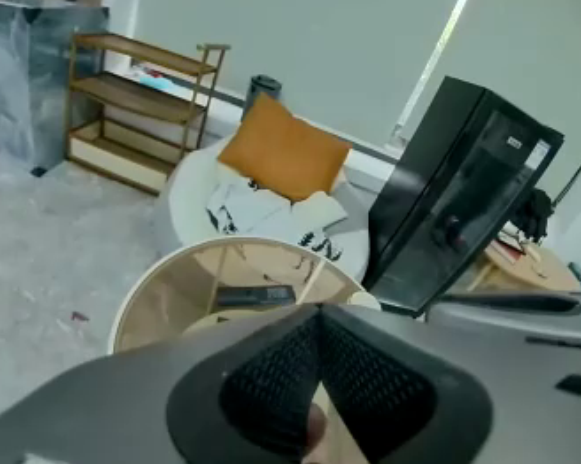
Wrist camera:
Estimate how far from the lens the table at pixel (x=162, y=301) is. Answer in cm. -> About 55.6 centimetres.
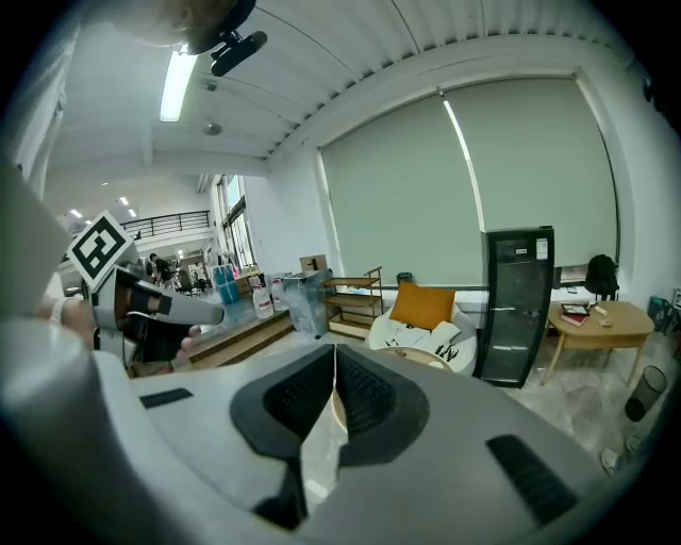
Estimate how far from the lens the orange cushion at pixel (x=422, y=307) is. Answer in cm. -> About 131.4 centimetres.
